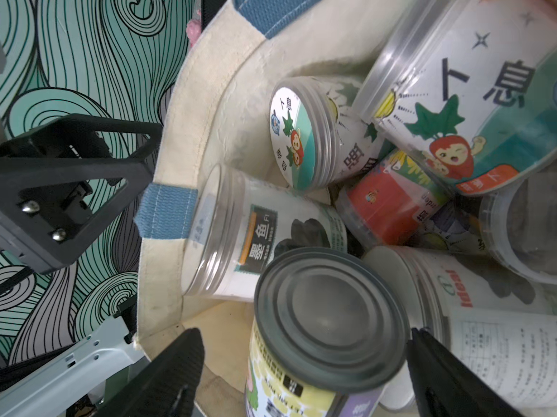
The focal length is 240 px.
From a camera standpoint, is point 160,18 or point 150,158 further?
point 160,18

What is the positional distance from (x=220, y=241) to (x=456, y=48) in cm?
14.5

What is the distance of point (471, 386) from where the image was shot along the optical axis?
2.33 inches

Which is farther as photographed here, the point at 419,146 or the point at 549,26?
the point at 419,146

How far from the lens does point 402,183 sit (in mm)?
170

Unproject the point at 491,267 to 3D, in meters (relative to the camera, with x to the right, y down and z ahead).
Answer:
(0.123, 0.032, 0.129)

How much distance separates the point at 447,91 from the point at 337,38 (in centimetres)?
8.7

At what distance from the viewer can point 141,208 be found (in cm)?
18.0

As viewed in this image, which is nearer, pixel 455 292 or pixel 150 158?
pixel 455 292

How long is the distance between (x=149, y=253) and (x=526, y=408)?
0.259 metres

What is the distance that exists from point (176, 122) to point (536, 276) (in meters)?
0.235

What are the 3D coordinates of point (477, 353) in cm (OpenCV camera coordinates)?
(9.6, 6.6, 10.9)

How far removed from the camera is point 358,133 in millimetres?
178

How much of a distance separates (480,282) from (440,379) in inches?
3.18

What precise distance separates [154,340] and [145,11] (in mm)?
622

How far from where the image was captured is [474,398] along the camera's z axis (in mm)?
56

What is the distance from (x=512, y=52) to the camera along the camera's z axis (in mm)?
92

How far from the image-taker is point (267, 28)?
0.148 meters

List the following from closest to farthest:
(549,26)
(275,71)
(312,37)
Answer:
(549,26), (312,37), (275,71)

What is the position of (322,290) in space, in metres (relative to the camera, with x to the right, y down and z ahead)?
(0.020, 0.034, 0.107)

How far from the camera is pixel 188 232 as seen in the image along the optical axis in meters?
0.194

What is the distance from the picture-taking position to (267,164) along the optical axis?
243 millimetres

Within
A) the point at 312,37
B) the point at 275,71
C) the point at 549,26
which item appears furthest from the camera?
the point at 275,71
